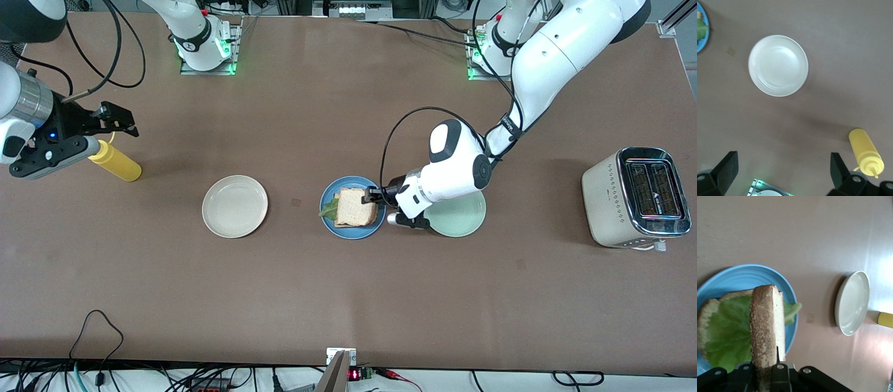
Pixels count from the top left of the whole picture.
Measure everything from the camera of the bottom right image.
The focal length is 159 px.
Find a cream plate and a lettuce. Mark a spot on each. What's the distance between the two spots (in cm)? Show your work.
Cream plate: pixel (852, 303), depth ≈ 51.0 cm
Lettuce: pixel (729, 333), depth ≈ 20.1 cm
Gap across the image ≈ 30.5 cm
Depth gap = 51.0 - 20.1 = 30.9 cm
Total distance = sqrt(gap across the image^2 + depth gap^2) = sqrt(30.5^2 + 30.9^2) = 43.4 cm
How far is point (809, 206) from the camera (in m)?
0.320
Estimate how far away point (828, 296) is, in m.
0.421
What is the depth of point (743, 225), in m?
0.236
